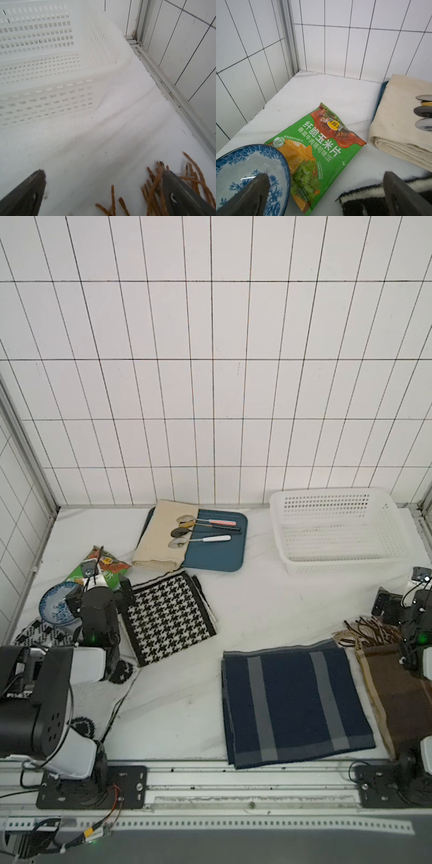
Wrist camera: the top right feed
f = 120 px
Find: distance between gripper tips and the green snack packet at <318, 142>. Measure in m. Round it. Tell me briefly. Approximately 0.13 m.
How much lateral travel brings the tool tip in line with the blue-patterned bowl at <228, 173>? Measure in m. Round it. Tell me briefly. My estimate is 0.13 m left.
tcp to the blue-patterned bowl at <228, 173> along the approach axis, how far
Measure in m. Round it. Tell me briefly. It's 0.06 m.
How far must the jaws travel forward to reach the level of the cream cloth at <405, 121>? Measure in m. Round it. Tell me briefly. About 0.14 m along the axis.
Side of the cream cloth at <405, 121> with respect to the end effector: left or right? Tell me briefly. Right, I think.
